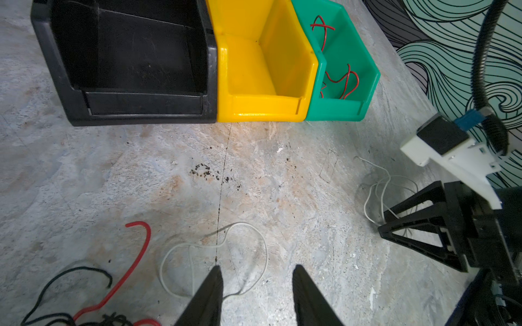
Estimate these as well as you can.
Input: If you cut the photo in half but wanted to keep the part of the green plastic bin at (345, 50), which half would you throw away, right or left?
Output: left
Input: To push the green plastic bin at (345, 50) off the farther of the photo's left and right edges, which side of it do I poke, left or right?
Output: right
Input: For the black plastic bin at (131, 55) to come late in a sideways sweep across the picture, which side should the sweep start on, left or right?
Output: right
